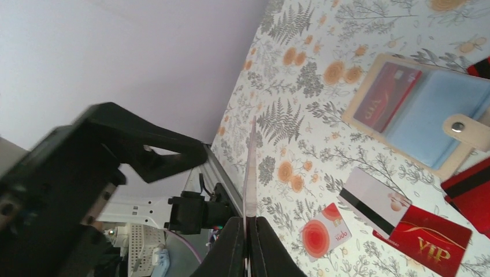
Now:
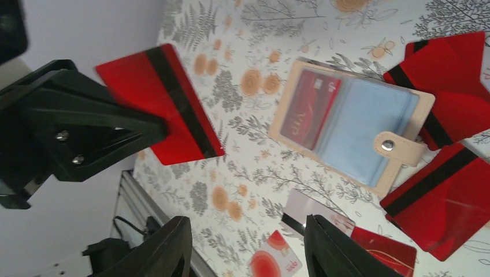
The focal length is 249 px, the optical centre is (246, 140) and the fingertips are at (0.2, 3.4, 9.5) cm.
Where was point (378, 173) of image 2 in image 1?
[445, 156]
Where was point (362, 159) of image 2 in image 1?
[429, 143]
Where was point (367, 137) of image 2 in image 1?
[439, 122]
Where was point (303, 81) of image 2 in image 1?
[384, 72]
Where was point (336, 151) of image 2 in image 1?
[404, 134]
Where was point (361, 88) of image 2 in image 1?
[441, 78]
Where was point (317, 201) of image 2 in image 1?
[377, 179]
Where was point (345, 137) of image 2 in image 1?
[416, 122]
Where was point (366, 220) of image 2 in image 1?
[424, 200]
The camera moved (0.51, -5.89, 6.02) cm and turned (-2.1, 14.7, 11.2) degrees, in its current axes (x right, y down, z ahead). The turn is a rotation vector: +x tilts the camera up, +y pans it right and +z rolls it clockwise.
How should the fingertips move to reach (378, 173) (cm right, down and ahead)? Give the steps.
In image 1: (445, 156)
Lens distortion: small
Without the rotation = (445, 156) rotated by (2.1, -14.7, -11.2) degrees = (356, 118)
Parallax in y = 118 - 173 = -55 px
Pixels from centre = 118 - 140 = -22 px
Depth = (focal length * move down - pixels from centre * move ahead) / parallax = (249 * (-5.89) - (-22) * 6.02) / (-55) = (-1466.61 - (-132.44)) / (-55) = -1334.17 / (-55) = 24.3 cm
Right of the camera ≈ 13.0 cm
Down from the camera ≈ 3.2 cm
From the fingertips = (right, down, depth) - fingertips = (13.0, 3.2, 24.3) - (0.2, 3.4, 9.5) = (12.8, -0.2, 14.8) cm
Is that point where the fingertips would close? no
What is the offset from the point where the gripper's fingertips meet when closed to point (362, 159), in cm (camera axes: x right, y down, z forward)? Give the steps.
In image 1: (429, 143)
Lens distortion: small
Without the rotation = (429, 143) rotated by (2.1, -14.7, -11.2) degrees = (342, 109)
Parallax in y = 109 - 159 = -50 px
Pixels from centre = 109 - 140 = -31 px
Depth = (focal length * move down - pixels from centre * move ahead) / parallax = (249 * (-5.89) - (-31) * 6.02) / (-50) = (-1466.61 - (-186.62)) / (-50) = -1279.99 / (-50) = 25.6 cm
Right of the camera = (x - centre x) * depth / focal length = (362 - 246) * 25.6 / 249 = 11.9 cm
Down from the camera = (y - centre y) * depth / focal length = (159 - 140) * 25.6 / 249 = 2.0 cm
From the fingertips = (right, down, depth) - fingertips = (11.9, 2.0, 25.6) - (0.2, 3.4, 9.5) = (11.7, -1.4, 16.1) cm
Is that point where the fingertips would close? no
